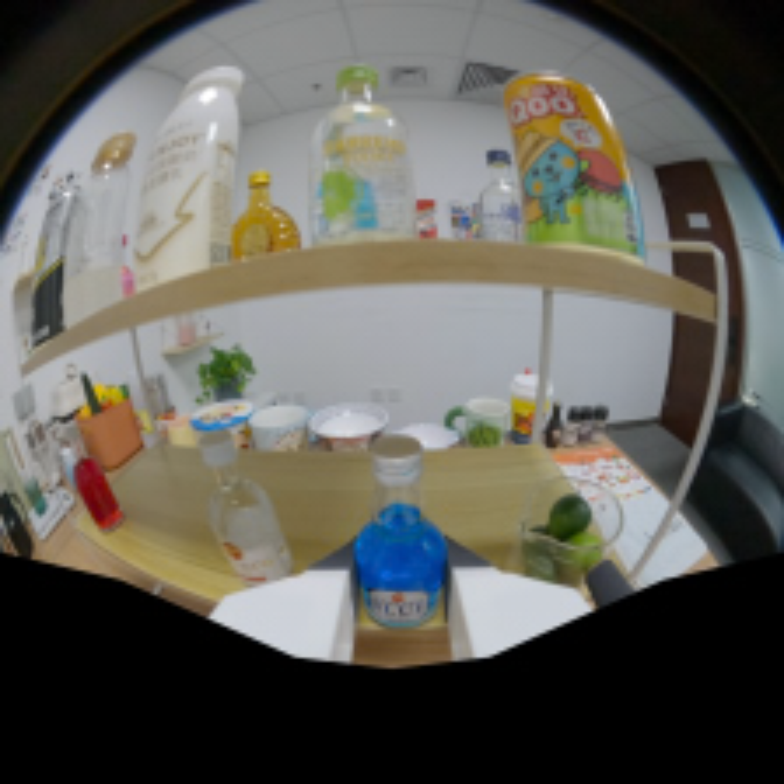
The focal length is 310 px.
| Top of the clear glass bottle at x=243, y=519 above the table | 97 mm |
